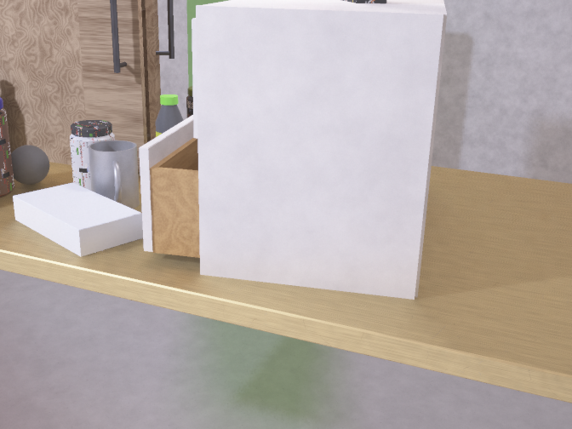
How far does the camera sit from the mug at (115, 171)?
1.00 m
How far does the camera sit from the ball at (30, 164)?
1.12 m
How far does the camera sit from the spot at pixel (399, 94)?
0.73 m
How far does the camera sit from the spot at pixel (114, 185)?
1.03 m
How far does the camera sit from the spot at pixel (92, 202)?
0.97 m
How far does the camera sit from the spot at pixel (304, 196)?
0.78 m
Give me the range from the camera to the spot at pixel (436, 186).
1.21 m
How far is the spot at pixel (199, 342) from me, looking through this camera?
2.34 m
